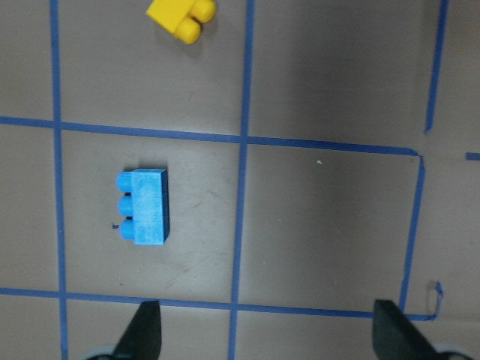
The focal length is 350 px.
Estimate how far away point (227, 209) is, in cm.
47.1
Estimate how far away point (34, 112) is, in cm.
44.2
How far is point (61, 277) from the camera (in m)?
0.48
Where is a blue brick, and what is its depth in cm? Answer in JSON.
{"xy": [146, 206], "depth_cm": 43.5}
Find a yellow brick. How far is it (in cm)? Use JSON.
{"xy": [184, 15], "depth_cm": 39.8}
